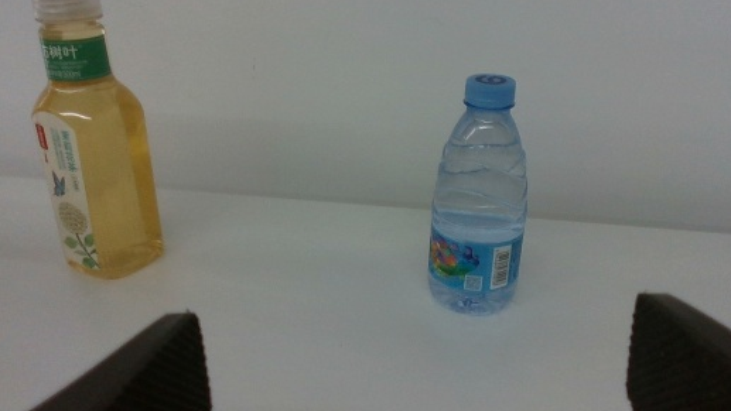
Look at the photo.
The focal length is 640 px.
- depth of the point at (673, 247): 0.57 metres
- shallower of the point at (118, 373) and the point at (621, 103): The point at (118, 373)
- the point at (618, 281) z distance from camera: 0.52 metres
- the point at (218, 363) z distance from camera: 0.41 metres
